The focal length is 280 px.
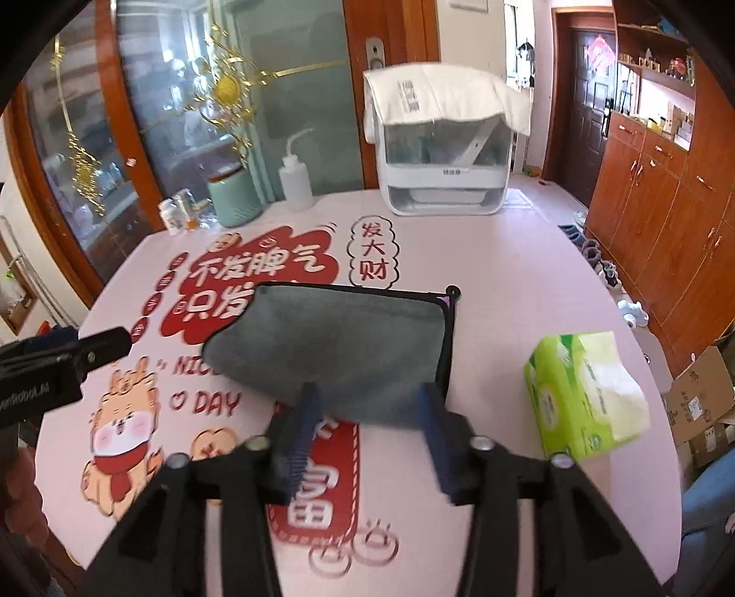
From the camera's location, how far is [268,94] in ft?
1.540

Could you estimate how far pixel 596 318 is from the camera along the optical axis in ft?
1.058

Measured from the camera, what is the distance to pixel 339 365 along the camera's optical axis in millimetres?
314

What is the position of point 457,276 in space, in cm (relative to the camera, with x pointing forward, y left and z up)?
(40.5, -13.3, 5.9)

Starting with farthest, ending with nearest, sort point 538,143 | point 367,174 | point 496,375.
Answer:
point 538,143 > point 367,174 > point 496,375

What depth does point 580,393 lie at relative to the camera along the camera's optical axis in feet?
0.643

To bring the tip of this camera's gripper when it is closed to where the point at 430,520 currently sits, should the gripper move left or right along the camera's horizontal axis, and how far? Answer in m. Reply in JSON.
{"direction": "right", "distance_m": 0.055}

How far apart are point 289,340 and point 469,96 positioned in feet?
1.530

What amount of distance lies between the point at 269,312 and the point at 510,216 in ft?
1.642

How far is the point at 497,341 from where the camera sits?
1.057 ft

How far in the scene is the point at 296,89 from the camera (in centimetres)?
47.0

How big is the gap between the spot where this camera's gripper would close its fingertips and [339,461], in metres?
0.163

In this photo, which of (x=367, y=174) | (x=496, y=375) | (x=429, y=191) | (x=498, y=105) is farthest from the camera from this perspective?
(x=367, y=174)

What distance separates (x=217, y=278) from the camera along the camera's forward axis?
0.463m

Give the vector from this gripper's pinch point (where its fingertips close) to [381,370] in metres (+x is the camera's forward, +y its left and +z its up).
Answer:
(0.173, -0.013, -0.023)

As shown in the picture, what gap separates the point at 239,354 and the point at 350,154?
541 mm

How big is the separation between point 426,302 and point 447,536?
0.909 ft

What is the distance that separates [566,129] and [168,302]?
345.6 cm

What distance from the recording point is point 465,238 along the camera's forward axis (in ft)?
1.540

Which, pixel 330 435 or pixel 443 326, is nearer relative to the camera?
pixel 330 435

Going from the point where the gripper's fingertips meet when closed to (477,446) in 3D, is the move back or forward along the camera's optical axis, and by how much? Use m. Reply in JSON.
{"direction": "back", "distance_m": 0.054}

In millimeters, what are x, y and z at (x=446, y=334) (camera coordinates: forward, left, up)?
(325, -93, -22)

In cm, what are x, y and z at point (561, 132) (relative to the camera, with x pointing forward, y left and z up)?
(195.0, -202.8, 192.3)

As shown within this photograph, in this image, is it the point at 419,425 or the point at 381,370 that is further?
the point at 381,370

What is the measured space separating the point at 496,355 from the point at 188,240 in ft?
2.353

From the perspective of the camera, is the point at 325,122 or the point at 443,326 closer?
the point at 443,326

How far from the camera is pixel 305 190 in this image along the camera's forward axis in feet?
1.871
